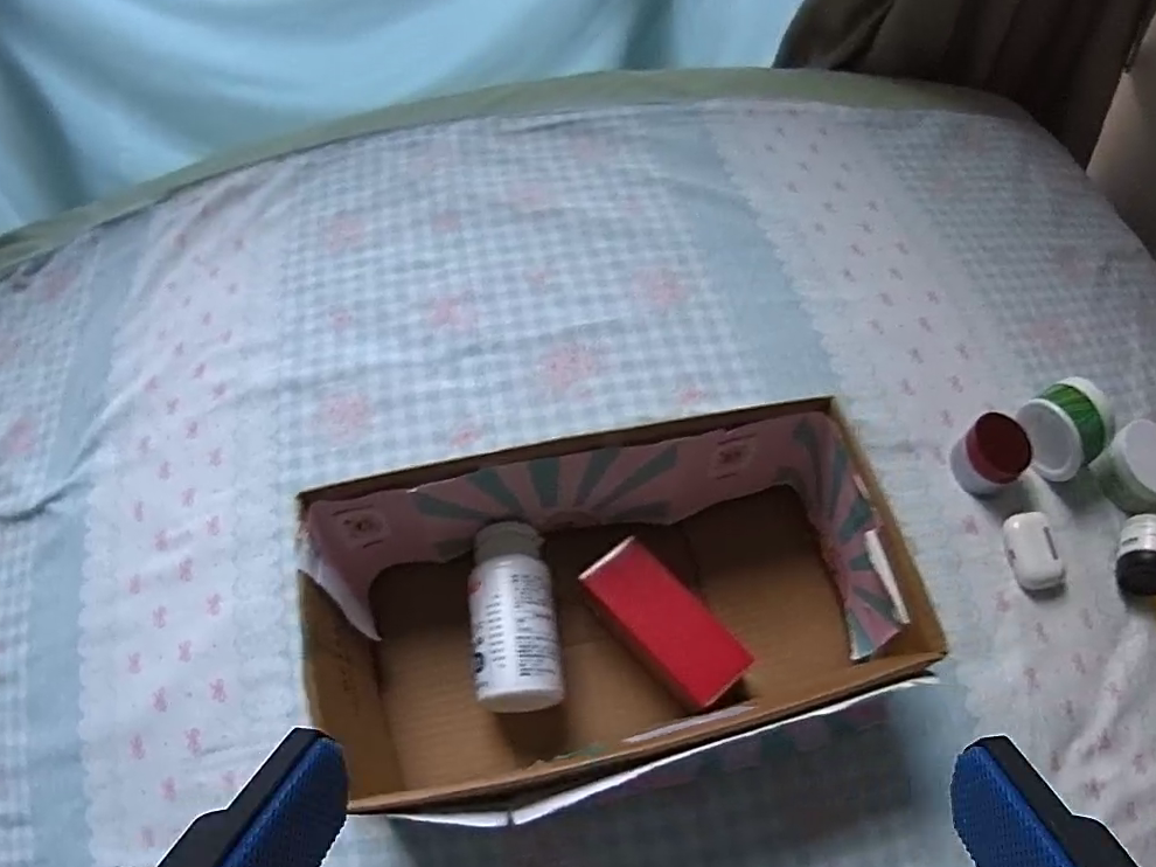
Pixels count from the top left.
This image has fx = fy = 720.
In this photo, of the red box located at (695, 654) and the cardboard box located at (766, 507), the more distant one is the cardboard box.
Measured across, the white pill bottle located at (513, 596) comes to 4.6 centimetres.
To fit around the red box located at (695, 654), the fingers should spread 4.6 centimetres.
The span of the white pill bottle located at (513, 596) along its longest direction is 11.0 centimetres.
